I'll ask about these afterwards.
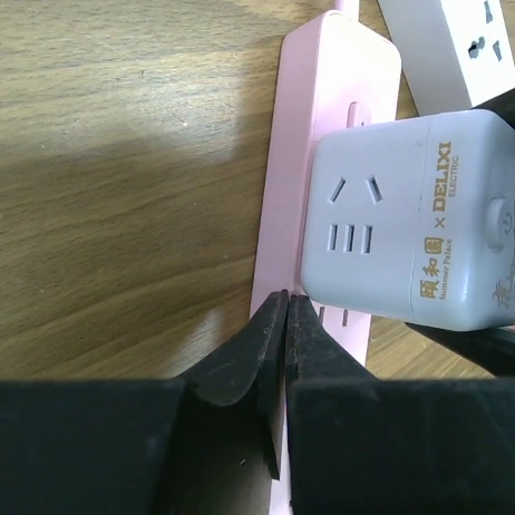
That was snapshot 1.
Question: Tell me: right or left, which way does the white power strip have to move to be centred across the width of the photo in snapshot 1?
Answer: Left

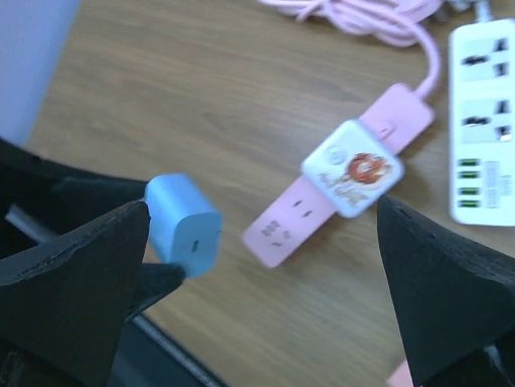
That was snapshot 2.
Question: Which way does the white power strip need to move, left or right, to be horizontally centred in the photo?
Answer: Left

